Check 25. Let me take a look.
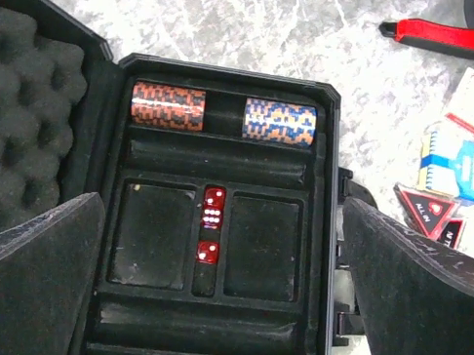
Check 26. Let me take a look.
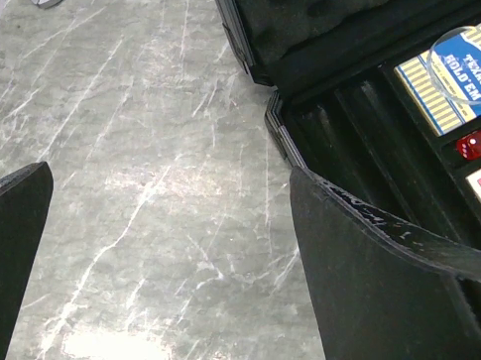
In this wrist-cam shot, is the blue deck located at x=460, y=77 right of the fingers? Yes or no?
Yes.
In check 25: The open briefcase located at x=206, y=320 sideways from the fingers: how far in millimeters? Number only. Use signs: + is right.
-22
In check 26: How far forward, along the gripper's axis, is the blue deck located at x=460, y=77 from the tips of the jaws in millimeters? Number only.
164
